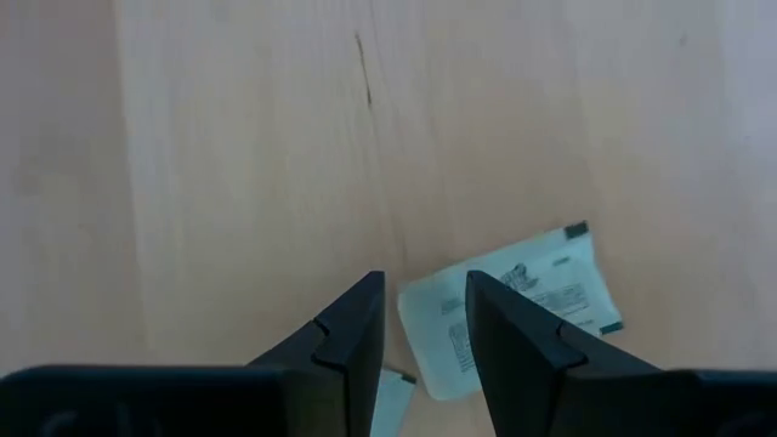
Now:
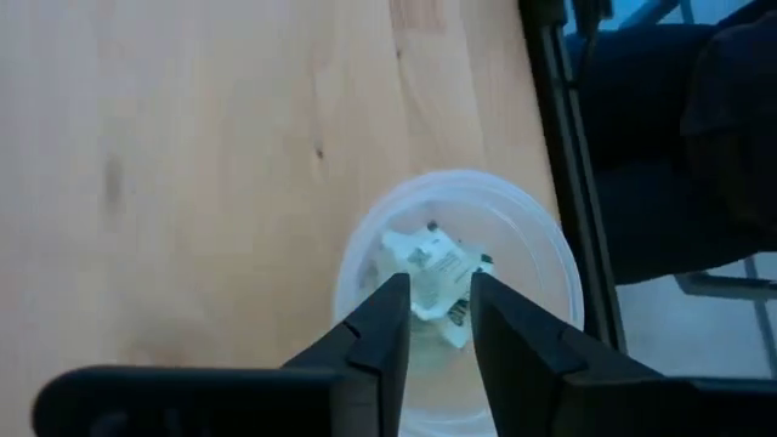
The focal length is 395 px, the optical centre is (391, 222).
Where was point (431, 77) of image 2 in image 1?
out of view
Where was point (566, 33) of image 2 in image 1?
out of view
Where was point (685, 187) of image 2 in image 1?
out of view
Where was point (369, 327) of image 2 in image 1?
on the gripper
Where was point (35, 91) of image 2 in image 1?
out of view
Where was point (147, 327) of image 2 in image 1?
out of view
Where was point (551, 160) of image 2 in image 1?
out of view
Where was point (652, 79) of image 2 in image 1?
out of view
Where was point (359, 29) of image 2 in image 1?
out of view
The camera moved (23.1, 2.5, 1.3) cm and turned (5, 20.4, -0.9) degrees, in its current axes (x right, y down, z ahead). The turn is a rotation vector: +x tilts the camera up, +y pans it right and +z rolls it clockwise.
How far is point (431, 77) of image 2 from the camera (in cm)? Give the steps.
Same point in image 1: out of view, so can't triangulate
Depth: about 22.8 cm
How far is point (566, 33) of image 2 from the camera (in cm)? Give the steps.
Same point in image 1: out of view, so can't triangulate
Depth: about 25.6 cm
